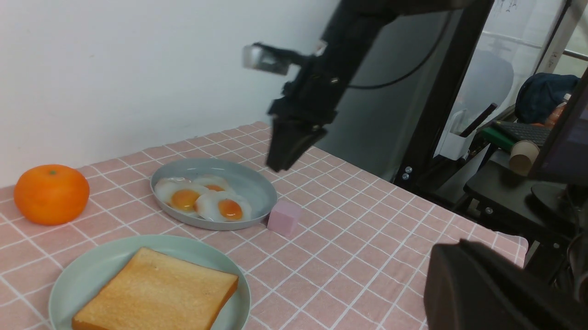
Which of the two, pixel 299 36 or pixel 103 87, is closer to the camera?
pixel 103 87

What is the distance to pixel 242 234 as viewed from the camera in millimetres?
588

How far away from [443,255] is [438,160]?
111.5 cm

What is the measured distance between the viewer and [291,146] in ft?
1.585

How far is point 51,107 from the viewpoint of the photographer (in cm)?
55.1

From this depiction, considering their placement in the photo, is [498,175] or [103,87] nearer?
[103,87]

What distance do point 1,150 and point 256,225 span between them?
1.115 ft

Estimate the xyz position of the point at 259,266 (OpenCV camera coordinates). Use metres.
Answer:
(-0.048, 0.125, 0.537)

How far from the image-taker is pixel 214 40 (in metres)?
0.751

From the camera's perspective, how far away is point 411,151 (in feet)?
3.428

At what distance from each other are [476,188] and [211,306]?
808 millimetres

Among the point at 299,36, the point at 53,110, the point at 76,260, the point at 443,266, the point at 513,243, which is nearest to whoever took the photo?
the point at 443,266

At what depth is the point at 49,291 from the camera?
407 mm

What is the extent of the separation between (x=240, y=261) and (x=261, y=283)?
0.150 feet

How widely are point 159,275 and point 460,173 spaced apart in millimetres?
990

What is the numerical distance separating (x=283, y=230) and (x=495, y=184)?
71.6 centimetres

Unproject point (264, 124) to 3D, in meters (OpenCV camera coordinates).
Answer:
(-0.080, -0.112, 1.023)

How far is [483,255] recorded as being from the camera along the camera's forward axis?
4.19 inches

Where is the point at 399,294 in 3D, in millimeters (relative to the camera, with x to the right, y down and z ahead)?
(137, 166, 554)

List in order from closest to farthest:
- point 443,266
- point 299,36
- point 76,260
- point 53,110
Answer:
point 443,266
point 76,260
point 53,110
point 299,36

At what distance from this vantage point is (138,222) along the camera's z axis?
0.545m

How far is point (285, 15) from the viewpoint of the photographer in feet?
2.915

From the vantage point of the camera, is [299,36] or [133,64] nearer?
[133,64]
